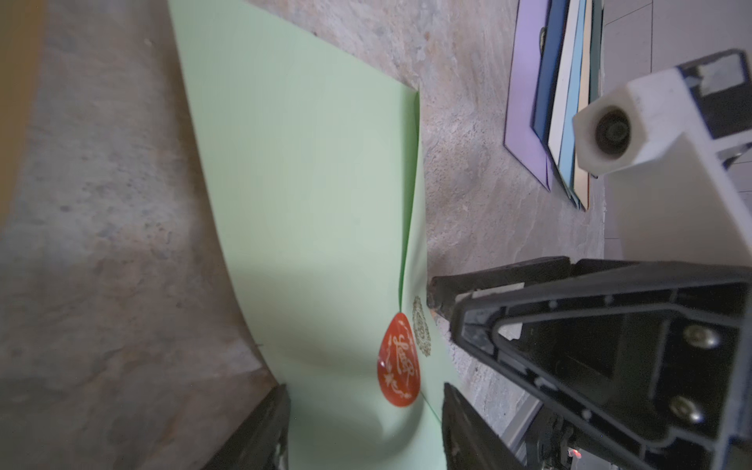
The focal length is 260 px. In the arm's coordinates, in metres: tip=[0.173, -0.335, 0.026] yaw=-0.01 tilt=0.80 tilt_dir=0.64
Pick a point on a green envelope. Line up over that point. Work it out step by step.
Green envelope: pixel (306, 123)
Going straight down, the gripper lands at: (339, 373)
Offset right in the image ≈ -0.017 m
Offset up in the image ≈ 0.091 m
Image right, in the arm's axes = (cos(yaw), sin(yaw)) = (cos(-0.01), sin(-0.01)) = (1.000, -0.010)
Image up, in the arm's axes = (-sin(yaw), cos(yaw)) = (0.010, 1.000)
Move = offset right · image right + offset up · image up = -0.017 · (1.000, -0.010) + 0.091 · (0.010, 1.000) = (-0.016, 0.091) m
Target = tip + move = (0.173, -0.335) + (-0.016, 0.091) = (0.157, -0.244) m
Distance to move = √((-0.016)² + 0.091²) = 0.092 m
Lined up before the move (within 0.02 m)? 0.092 ≥ 0.02, so no
